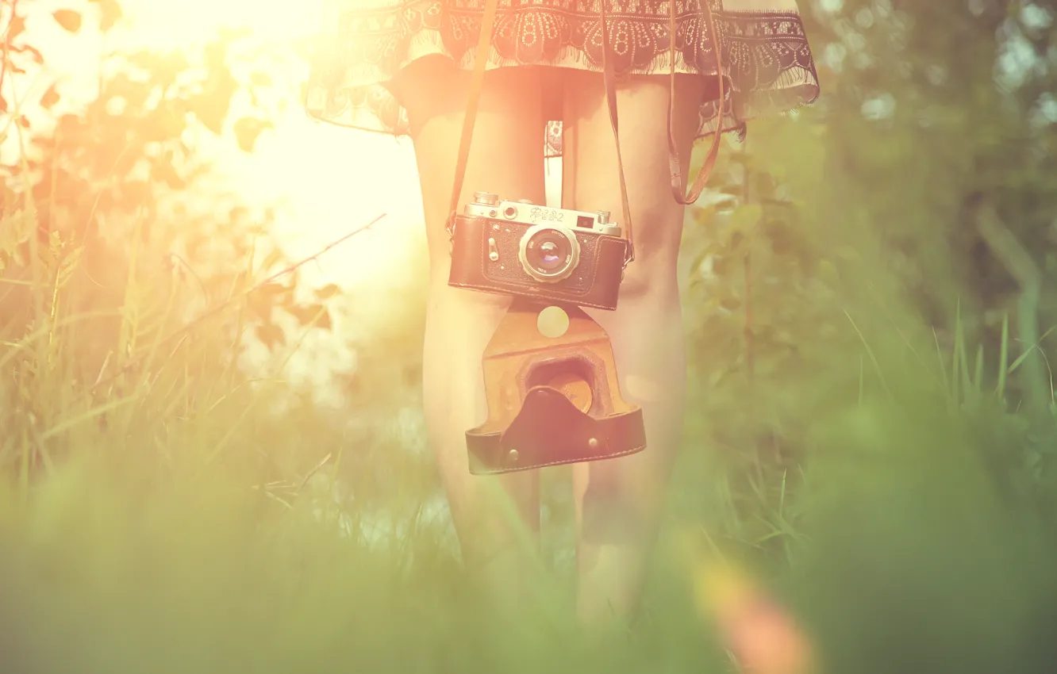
(1) Estimate how far from the lens the thin branch located at (239, 298) is. Roughly is fine.
Solution: 1.3 metres
(2) Okay, the spot at (343, 578) versus the camera lens located at (548, 253): which one's closer to the camera?
Solution: the spot at (343, 578)
(3) How much distance lies between the camera lens located at (548, 253) and the thin branch located at (239, 298), point to point? Roughly is fine.
Solution: 0.3 metres
(4) Range to the silver top plate of camera located at (539, 213)? Roughly is fine.
Solution: 1.2 metres
(5) Is the spot at (1026, 136) nearer than 3 metres to the camera or not?
Solution: yes
(6) Depth estimate for the spot at (598, 218), please. Roughly is fine.
Solution: 1.2 metres
(7) In this picture, how far from the camera is the spot at (424, 60)? Roughly is fine.
Solution: 1.2 metres
